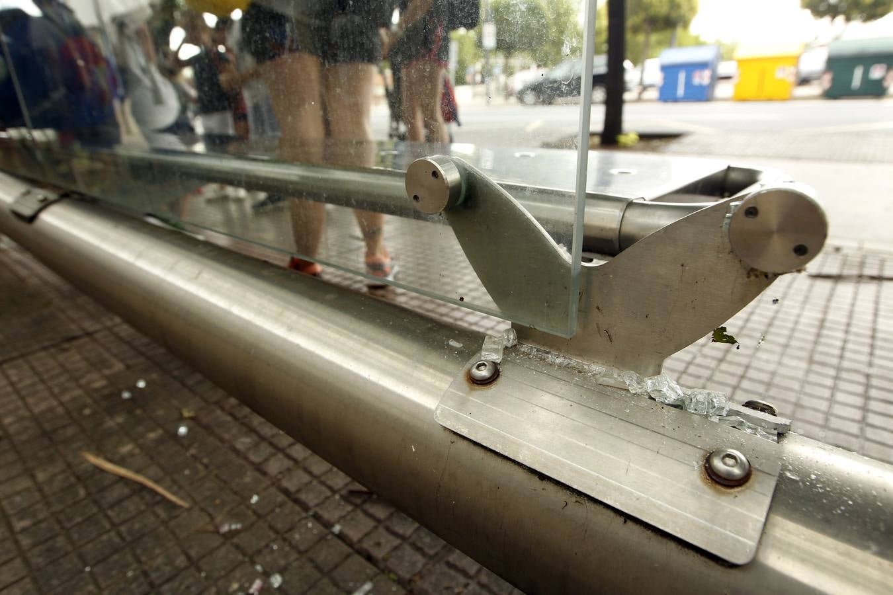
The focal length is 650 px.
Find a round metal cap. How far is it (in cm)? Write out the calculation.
Position in the image: (778, 229)
Endpoints: (729, 237), (827, 222)
Size in pixels = √((827 − 729)² + (237 − 222)²) = 99 px
Physical size ≈ 5.5 cm
Distance = focal length × physical size / size in pixels = 650 × 5.5 / 99 = 36.1 cm
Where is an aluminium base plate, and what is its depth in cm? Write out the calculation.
Position in the image: (617, 449)
Endpoints: (454, 380), (767, 511)
Size in pixels = √((767 − 454)² + (511 − 380)²) = 339 px
Physical size ≈ 20.2 cm
Distance = focal length × physical size / size in pixels = 650 × 20.2 / 339 = 38.7 cm
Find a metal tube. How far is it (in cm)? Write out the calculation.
Position in the image: (395, 194)
Endpoints: (100, 155), (707, 203)
Size in pixels = √((707 − 100)² + (203 − 155)²) = 609 px
Physical size ≈ 54.8 cm
Distance = focal length × physical size / size in pixels = 650 × 54.8 / 609 = 58.5 cm
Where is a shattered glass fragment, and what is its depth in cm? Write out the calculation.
Position in the image: (745, 426)
Endpoints: (711, 416), (778, 438)
Size in pixels = √((778 − 711)² + (438 − 416)²) = 71 px
Physical size ≈ 4.3 cm
Distance = focal length × physical size / size in pixels = 650 × 4.3 / 71 = 39.4 cm
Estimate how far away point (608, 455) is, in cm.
38.1
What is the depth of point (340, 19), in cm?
52.8
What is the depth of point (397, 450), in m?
0.46
